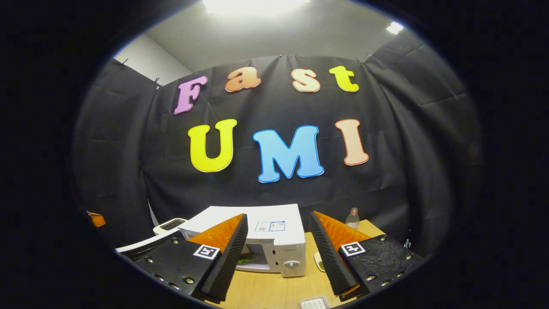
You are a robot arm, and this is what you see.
Question: What's the length of the vector from the plastic bottle near (x=353, y=219) to the microwave oven near (x=274, y=231)? Measure in mm. Roughly is fine. Just the number.
Answer: 330

Question: What's the camera's distance to the surface at (x=378, y=231)? Measure in mm. Roughly is fine. Just the number.
Answer: 428

Question: Depth of the plastic bottle near (x=353, y=219) from the viewer? Measure in mm. Roughly is fine. Just the number.
Answer: 427

Question: Give an estimate of the distance between the surface at (x=378, y=231) and the surface at (x=341, y=131). Measure in mm. Roughly is fine. Just the number.
Answer: 629

Question: The surface at (x=341, y=131) and the microwave oven near (x=274, y=231): which one is nearer to the camera?
Answer: microwave oven near (x=274, y=231)

Question: Estimate the camera's range to the surface at (x=201, y=249). Measure in mm. Roughly is fine. Just the number.
Answer: 59

Question: 300 millimeters: is the surface at (x=234, y=114) farther than that from the camera?
Answer: Yes

Question: Which lies at the greater depth: the surface at (x=173, y=129) or the surface at (x=220, y=231)?
Answer: surface at (x=173, y=129)

